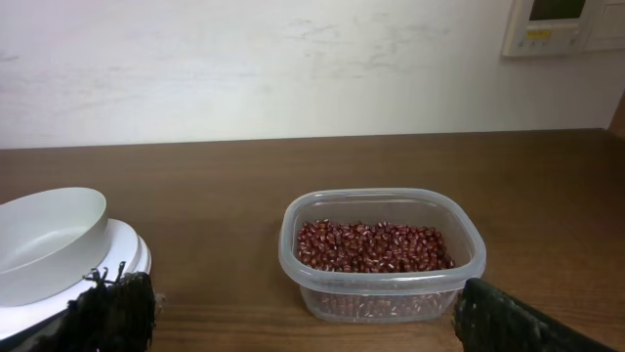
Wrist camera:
the bowl at (37, 272) left/right from fingers:
Left by 8.1 inches.
